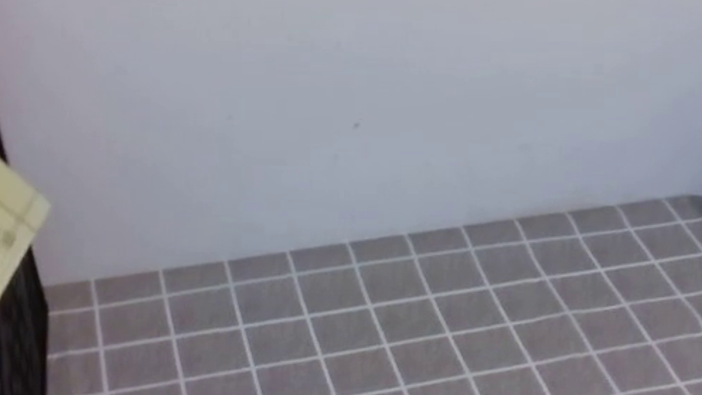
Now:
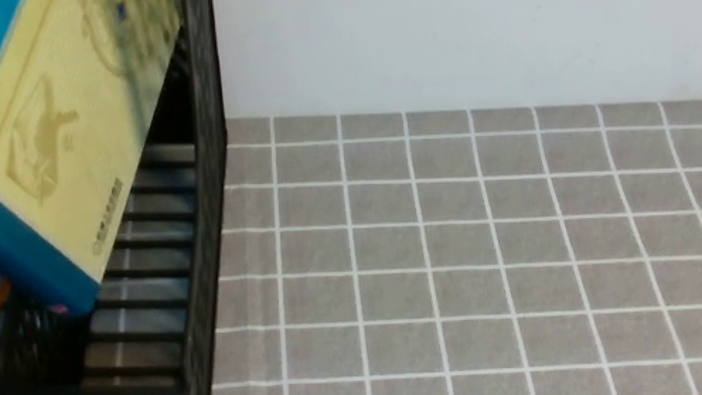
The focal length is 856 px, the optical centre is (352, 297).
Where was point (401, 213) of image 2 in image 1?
[232, 360]
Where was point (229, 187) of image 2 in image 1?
[52, 356]
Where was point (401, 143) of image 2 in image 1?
[226, 291]
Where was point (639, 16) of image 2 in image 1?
[428, 154]
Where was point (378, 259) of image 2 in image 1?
out of view
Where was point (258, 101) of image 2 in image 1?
[78, 263]
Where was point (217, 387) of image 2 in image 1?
out of view
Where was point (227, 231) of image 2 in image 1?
out of view
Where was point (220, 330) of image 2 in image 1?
out of view
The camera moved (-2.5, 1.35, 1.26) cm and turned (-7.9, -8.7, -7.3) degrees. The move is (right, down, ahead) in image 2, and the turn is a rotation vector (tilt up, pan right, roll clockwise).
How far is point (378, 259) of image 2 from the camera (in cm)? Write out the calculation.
In image 1: out of view, so can't triangulate
Estimated depth ≈ 55.7 cm
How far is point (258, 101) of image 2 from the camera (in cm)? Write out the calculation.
In image 1: (78, 263)
Lens distortion: small
With the camera's turn undone = (78, 263) rotated by (7.9, 8.7, 7.3) degrees = (226, 121)
Parallax in x = 226 - 258 = -32 px
Pixels from centre = 226 - 352 = -126 px
Depth = (focal length · move right - pixels from centre · move ahead) / parallax = (856 · (-2.5) - (-126) · 1.26) / (-32) = (-2140 - (-158.76)) / (-32) = -1981.24 / (-32) = 61.9 cm
